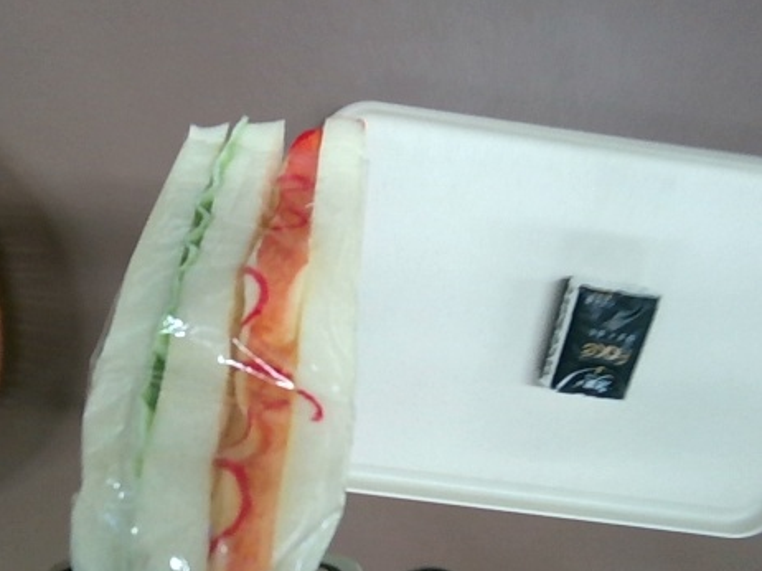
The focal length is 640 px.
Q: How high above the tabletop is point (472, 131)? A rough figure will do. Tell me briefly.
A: Relative to the tabletop, the height of point (472, 131) is 0 centimetres.
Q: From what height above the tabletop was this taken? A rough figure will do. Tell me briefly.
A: The lens's height over the tabletop is 42 centimetres.
